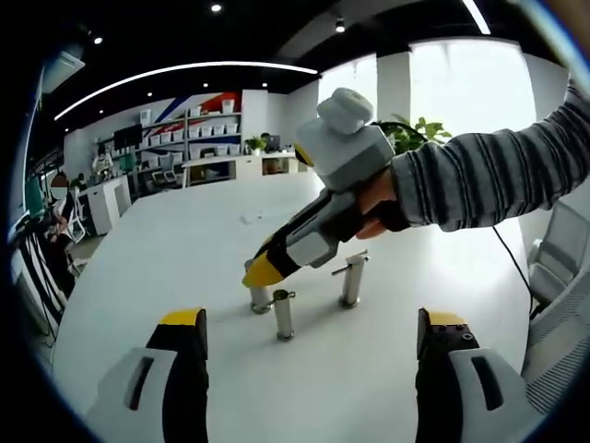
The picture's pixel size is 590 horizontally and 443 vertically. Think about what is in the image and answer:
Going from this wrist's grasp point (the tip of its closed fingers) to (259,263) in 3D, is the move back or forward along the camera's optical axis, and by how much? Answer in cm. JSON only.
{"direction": "forward", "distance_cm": 5.9}

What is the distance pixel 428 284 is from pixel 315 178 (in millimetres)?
838

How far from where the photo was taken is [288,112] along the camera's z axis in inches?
202.65

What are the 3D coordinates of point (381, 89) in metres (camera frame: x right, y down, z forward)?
(1.140, -2.133, 2.346)

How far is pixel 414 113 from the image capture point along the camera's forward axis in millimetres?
2128

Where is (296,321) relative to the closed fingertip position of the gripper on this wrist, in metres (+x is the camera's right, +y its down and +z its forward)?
(-0.016, 0.049, 0.087)

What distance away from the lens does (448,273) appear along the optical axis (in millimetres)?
272

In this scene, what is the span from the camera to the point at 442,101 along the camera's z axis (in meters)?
1.723

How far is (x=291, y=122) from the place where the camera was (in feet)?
16.671

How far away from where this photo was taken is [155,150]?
361.5cm

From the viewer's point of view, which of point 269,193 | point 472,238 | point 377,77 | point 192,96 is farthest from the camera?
point 192,96

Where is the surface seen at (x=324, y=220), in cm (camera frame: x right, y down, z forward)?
(1.3, -0.5, 15.3)

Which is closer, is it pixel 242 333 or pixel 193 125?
pixel 242 333

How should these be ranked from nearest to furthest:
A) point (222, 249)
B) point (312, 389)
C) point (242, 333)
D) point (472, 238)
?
point (312, 389)
point (242, 333)
point (222, 249)
point (472, 238)

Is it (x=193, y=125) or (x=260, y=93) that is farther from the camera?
(x=260, y=93)

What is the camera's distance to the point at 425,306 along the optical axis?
0.695ft

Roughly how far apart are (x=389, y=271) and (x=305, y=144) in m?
0.236

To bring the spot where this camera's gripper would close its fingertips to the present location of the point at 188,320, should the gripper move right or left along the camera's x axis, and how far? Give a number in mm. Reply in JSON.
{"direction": "left", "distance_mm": 66}

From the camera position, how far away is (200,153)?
4236 mm

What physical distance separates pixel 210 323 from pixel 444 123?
2.887m

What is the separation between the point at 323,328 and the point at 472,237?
19.30 inches

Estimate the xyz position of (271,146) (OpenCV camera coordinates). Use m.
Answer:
(-0.718, -1.576, 3.597)

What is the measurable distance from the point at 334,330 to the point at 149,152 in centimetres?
566.4

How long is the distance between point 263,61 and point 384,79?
266.5 cm

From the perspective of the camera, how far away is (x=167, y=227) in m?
0.417

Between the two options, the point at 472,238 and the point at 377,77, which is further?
the point at 377,77

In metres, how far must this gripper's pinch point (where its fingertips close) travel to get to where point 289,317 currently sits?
0.062
